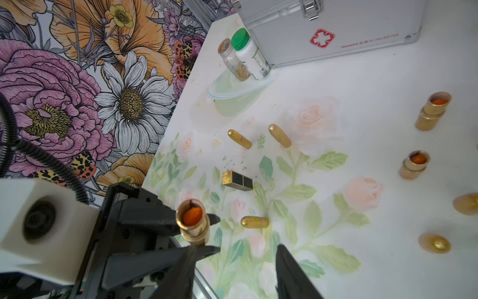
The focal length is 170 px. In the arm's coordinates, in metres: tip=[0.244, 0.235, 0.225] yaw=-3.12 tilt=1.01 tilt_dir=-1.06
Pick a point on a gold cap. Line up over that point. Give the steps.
Gold cap: pixel (234, 135)
Going straight down, the gripper lands at: (321, 237)
Gap right in the picture ≈ -0.122 m
Gap up in the picture ≈ 0.178 m
Picture right, in the arm's axes = (cos(yaw), sin(yaw)) = (cos(-3.12), sin(-3.12)) = (-1.000, -0.022)
Picture up, in the arm's axes = (-sin(yaw), cos(yaw)) = (0.022, -1.000)
Move = gap right × picture right + gap up × picture up = -0.122 × (-1.000, -0.022) + 0.178 × (0.022, -1.000) = (0.126, -0.175) m
Target = tip + move = (0.244, 0.235) + (0.126, -0.175) = (0.370, 0.060) m
Distance to move = √(0.126² + (-0.175)²) = 0.216 m
Lined up before moving (within 0.02 m)? 0.216 ≥ 0.02, so no
